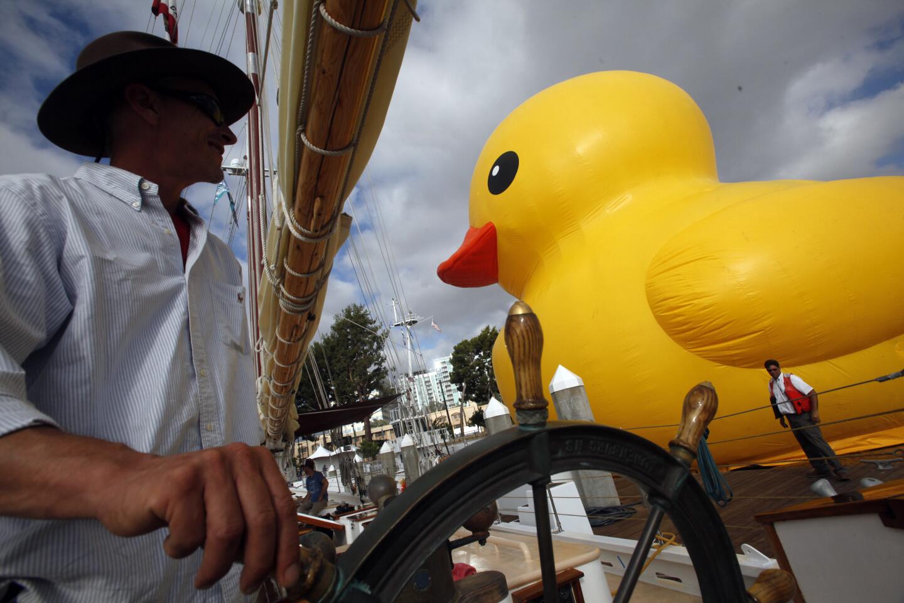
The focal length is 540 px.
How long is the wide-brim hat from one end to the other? 12.8 in
